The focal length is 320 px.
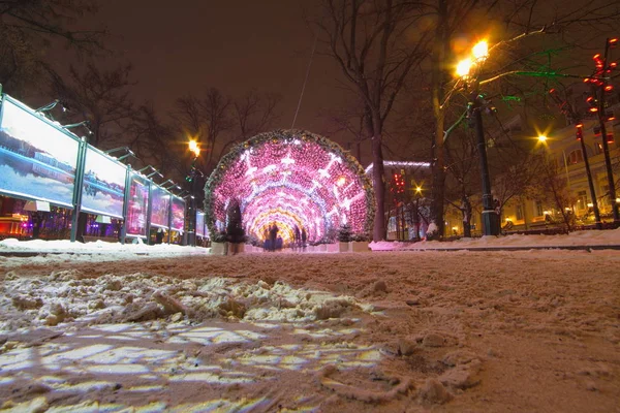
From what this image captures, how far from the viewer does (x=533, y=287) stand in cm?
336

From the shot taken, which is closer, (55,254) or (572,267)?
(572,267)

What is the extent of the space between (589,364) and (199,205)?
1201 inches

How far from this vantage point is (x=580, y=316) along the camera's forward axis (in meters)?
2.48

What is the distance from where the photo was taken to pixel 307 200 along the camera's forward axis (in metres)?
20.2

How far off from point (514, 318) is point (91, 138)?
2385 cm

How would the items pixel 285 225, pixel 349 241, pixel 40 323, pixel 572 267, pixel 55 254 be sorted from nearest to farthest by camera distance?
pixel 40 323
pixel 572 267
pixel 55 254
pixel 349 241
pixel 285 225

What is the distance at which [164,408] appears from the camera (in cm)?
143

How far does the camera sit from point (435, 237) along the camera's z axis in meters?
14.7

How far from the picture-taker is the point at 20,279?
4.07 meters

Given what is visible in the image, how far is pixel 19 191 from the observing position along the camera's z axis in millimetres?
9664

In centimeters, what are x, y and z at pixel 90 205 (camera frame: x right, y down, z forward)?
(-916, -2, 1352)

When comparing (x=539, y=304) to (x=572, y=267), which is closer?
(x=539, y=304)

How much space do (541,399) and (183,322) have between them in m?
2.41

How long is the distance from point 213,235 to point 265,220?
17.4 m

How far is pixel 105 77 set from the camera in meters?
21.2

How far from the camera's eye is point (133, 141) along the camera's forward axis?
2514 cm

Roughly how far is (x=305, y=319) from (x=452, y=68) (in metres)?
15.5

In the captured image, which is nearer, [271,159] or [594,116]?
[271,159]

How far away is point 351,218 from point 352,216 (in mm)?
118

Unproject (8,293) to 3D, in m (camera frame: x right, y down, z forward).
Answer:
(-3.08, 0.89, 3.31)

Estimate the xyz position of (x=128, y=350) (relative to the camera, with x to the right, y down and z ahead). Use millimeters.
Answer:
(-1164, 925, 2080)

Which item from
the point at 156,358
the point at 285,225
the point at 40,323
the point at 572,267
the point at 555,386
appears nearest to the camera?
the point at 555,386
